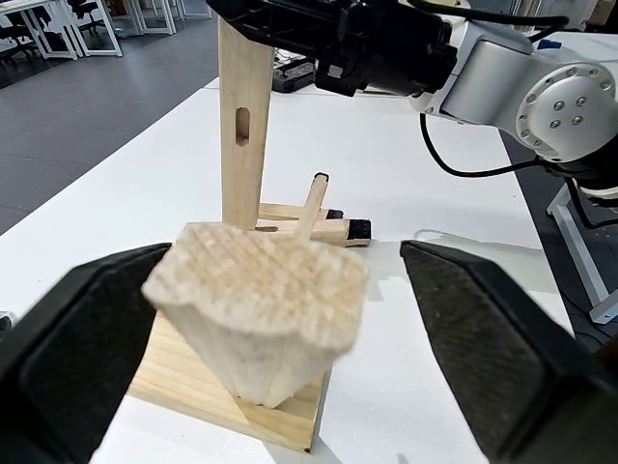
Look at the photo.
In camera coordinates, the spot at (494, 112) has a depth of 20.6 cm.
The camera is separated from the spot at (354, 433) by 21.9 cm.
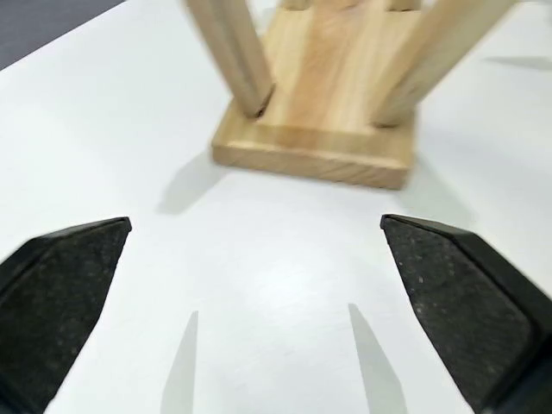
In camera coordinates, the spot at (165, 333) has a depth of 15.3 cm.
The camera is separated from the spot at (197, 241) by 18.0 cm.
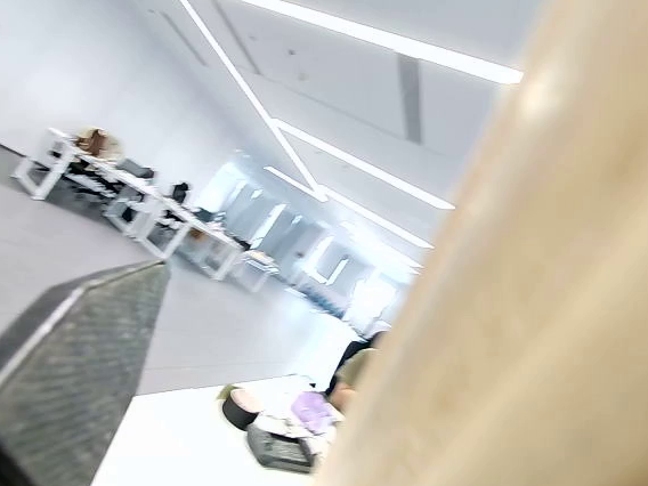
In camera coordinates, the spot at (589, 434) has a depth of 10.4 cm.
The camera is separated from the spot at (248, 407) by 78.8 cm.
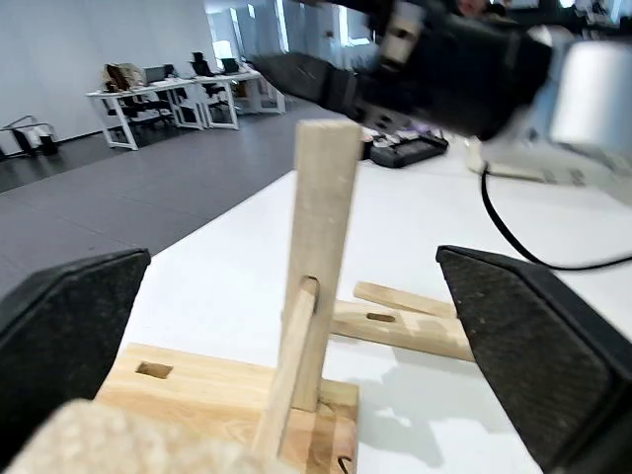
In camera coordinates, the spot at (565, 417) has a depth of 5.0 cm.
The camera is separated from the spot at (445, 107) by 15.5 cm.
